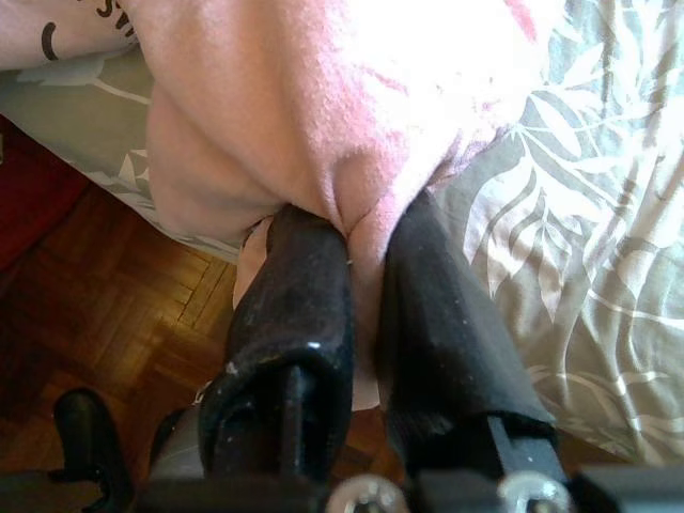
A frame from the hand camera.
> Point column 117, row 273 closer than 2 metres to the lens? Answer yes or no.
yes
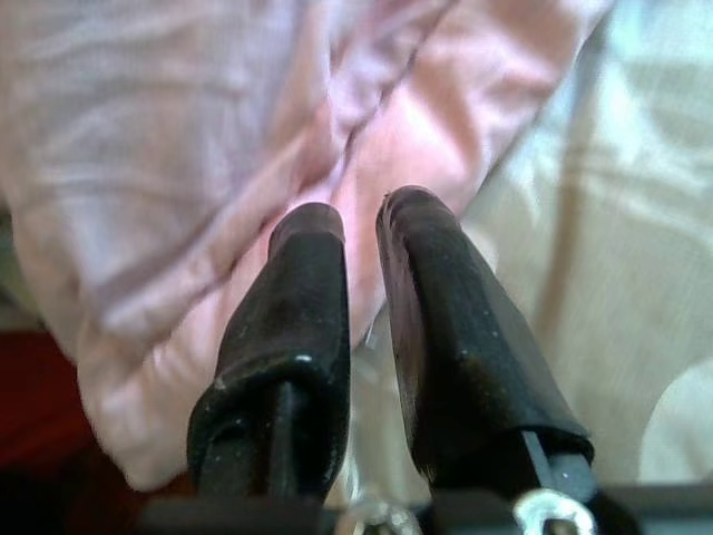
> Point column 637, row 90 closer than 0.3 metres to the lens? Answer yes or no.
yes
